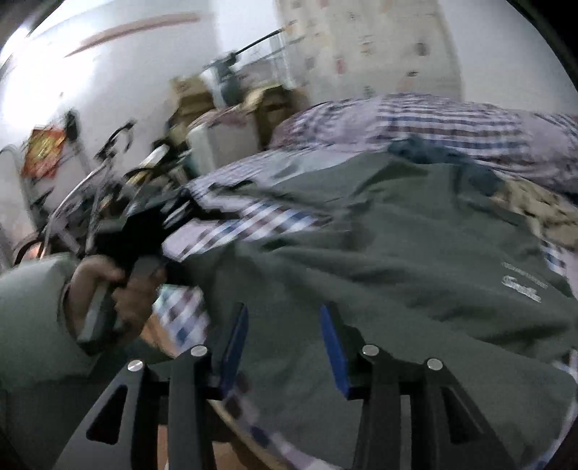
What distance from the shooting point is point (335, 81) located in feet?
3.927

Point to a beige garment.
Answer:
(542, 205)

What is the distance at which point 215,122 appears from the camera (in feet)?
3.941

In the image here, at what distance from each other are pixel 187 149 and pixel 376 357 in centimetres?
192.6

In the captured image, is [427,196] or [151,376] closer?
[151,376]

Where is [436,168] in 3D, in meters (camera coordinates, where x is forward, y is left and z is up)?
(0.341, -0.298, 0.163)

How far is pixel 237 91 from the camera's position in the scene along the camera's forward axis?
1.394 meters

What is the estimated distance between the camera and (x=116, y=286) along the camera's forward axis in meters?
0.167

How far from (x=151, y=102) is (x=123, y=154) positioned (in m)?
0.551

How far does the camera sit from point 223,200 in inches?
22.45

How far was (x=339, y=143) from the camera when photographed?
0.911 m

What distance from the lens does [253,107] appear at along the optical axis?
4.396ft

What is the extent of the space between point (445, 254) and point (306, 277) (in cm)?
18.2

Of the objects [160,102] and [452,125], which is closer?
[452,125]

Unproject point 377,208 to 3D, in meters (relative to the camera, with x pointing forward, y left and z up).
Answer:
(0.342, -0.152, 0.071)

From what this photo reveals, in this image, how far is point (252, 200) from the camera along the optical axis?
0.512 meters

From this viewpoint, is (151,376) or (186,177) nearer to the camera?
(151,376)

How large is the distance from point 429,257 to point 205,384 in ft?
0.881
